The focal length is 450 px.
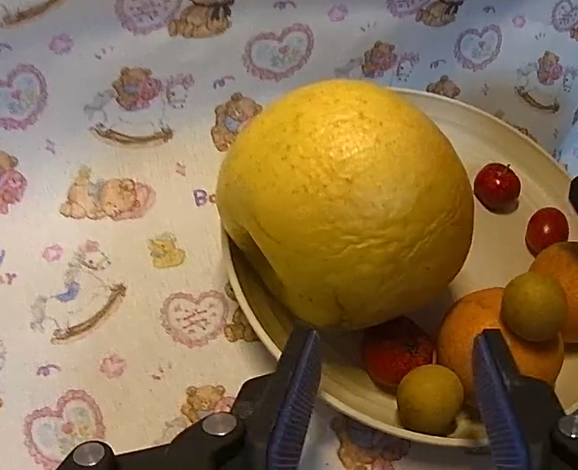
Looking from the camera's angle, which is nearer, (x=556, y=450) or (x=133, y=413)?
(x=556, y=450)

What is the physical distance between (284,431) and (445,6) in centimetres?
23.1

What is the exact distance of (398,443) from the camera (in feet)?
0.516

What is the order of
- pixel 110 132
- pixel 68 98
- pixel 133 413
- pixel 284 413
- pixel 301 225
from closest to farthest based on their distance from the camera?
1. pixel 284 413
2. pixel 301 225
3. pixel 133 413
4. pixel 68 98
5. pixel 110 132

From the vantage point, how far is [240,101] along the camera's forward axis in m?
0.227

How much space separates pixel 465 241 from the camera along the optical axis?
0.457 ft

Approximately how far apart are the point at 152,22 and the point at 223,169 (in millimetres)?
82

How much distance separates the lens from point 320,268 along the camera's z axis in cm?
12.6

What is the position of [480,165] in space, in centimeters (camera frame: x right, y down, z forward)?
(10.9, -4.1, 24.1)

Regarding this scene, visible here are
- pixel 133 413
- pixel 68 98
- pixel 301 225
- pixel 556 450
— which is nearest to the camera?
pixel 556 450

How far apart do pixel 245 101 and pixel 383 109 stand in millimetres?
117

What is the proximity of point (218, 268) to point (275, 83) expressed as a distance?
0.099 m

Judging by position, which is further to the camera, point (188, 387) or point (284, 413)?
point (188, 387)

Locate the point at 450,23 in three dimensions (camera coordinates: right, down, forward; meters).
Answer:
(0.089, -0.124, 0.230)

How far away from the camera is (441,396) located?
5.34 inches

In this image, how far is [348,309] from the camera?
0.135m

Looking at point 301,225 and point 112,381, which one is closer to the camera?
point 301,225

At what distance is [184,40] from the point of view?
18.7 cm

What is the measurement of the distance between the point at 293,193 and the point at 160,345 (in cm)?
9.2

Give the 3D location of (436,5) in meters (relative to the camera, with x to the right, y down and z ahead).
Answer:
(0.076, -0.127, 0.216)

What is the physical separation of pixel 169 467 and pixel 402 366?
0.105 metres

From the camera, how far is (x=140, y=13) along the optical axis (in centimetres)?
16.8

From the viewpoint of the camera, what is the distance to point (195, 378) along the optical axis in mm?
167
